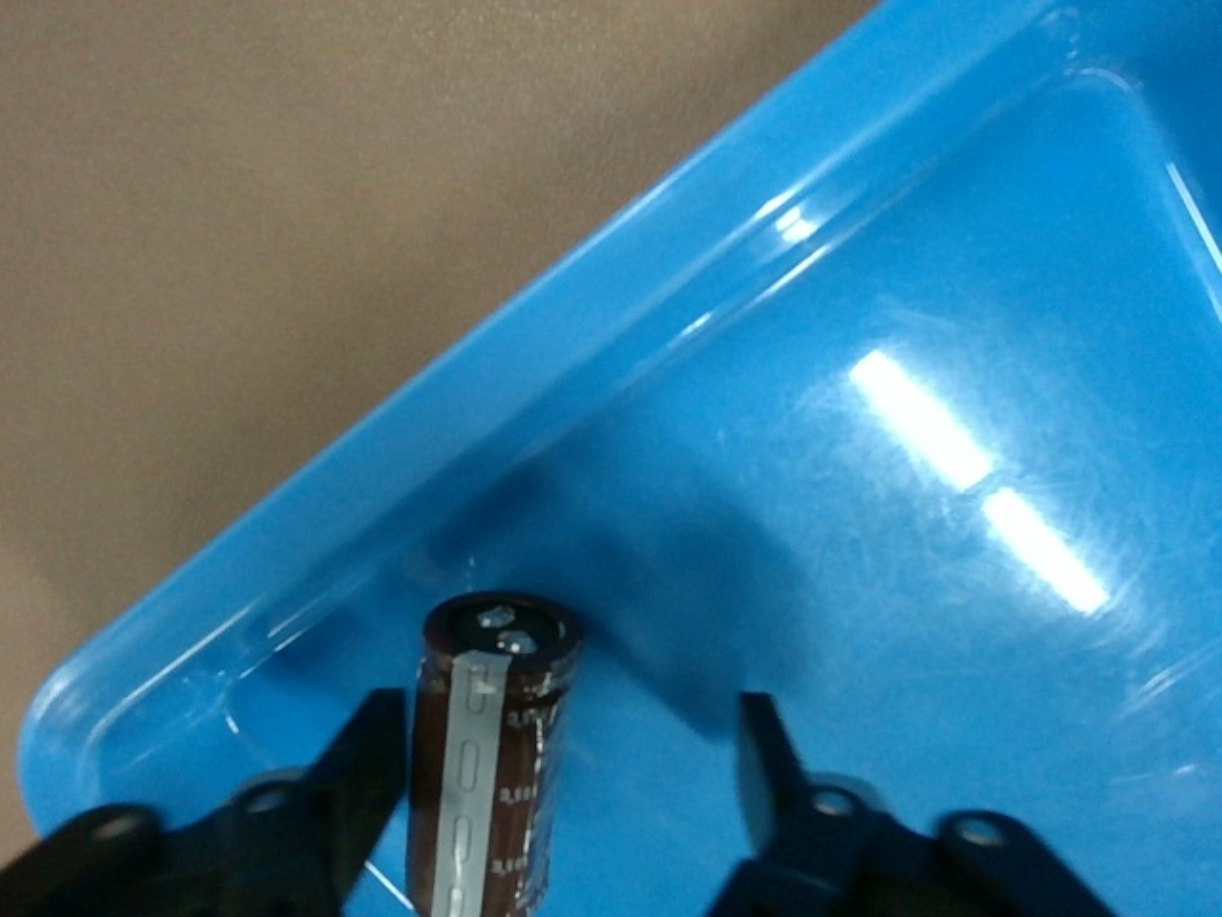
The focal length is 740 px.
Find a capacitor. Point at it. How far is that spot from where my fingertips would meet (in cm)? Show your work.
Where the fingertips would meet: at (570, 746), depth ≈ 16.4 cm
Capacitor: at (503, 650), depth ≈ 12.6 cm
Ahead = object depth − fingertip depth = 12.6 − 16.4 = -3.8 cm
Right of the fingertips ≈ -0.9 cm
Down from the fingertips ≈ -3.1 cm
Distance = √(ahead² + right² + down²) = √((-3.8)² + (-0.9)² + (-3.1)²) = 5.0 cm
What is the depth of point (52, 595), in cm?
15.9
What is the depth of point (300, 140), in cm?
13.1
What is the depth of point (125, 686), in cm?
12.9
